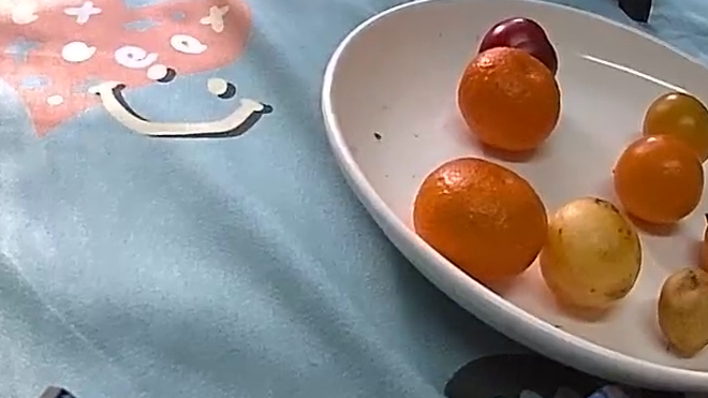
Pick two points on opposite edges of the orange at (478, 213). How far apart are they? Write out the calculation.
Actual span ≈ 4.5 cm
Edge pixels: (427, 177), (537, 255)
Span in the image = √((537 - 427)² + (255 - 177)²) = 135 px
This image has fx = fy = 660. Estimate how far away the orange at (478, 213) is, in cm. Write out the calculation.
Distance = focal length · actual span / span in the image = 660 · 4.5 / 135 = 22.0 cm
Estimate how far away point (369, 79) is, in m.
0.29
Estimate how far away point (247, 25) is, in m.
0.34
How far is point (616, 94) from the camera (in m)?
0.34
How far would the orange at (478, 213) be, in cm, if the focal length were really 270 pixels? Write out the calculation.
Distance = focal length · actual span / span in the image = 270 · 4.5 / 135 = 9.0 cm
